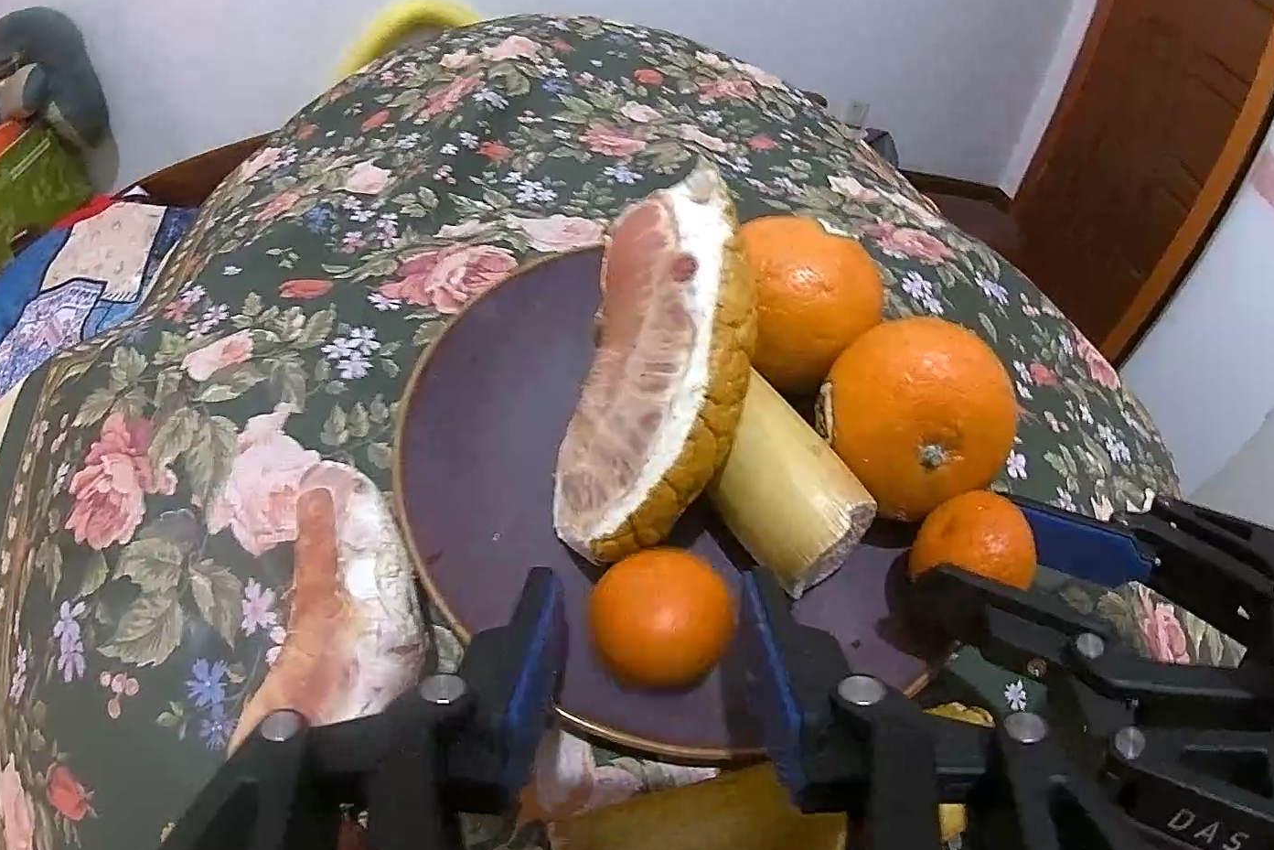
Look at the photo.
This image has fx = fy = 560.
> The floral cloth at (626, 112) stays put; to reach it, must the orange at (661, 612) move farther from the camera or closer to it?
Farther.
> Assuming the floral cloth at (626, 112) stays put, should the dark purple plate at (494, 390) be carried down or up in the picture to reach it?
Up.
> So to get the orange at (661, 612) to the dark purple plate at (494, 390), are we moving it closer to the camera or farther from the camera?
Farther.
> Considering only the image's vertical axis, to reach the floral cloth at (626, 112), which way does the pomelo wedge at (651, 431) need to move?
Up.
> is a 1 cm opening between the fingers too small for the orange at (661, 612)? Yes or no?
Yes.
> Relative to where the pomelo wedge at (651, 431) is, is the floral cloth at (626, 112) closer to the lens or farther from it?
Farther.
